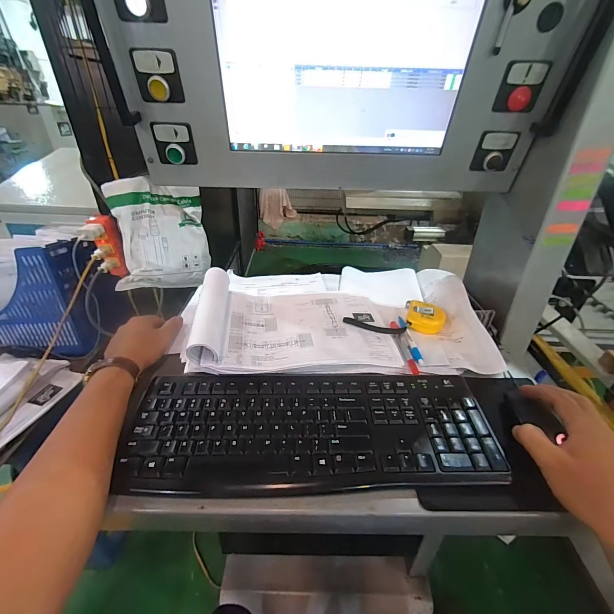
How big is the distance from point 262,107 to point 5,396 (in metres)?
0.826

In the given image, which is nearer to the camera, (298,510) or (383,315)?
(298,510)

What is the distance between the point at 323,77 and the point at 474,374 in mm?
486

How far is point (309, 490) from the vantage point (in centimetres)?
32.5

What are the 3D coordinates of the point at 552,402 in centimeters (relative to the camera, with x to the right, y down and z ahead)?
(28.4, 11.1, 35.6)

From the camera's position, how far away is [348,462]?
0.339 meters

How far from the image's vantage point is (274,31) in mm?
402

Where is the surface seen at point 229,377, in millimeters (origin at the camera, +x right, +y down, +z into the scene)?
(-108, 98, 432)

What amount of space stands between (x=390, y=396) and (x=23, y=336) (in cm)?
105.7

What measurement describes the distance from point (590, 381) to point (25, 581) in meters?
1.435

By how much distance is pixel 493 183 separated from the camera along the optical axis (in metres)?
0.532

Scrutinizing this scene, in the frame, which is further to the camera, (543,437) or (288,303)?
(288,303)

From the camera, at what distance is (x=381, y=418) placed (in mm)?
383

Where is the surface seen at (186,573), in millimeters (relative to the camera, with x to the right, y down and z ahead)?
(-424, 933, 1078)

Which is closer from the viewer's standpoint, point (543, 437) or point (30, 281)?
point (543, 437)

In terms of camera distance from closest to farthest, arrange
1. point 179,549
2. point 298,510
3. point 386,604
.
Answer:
1. point 298,510
2. point 386,604
3. point 179,549

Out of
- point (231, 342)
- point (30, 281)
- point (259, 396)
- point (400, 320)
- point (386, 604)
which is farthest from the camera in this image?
point (386, 604)

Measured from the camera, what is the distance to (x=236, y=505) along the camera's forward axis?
321mm

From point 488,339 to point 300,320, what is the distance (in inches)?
11.96

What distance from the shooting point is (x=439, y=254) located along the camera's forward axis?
151.5 cm

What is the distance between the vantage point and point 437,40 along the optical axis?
0.415 metres

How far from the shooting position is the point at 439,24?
40.3cm

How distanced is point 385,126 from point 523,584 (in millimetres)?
1578
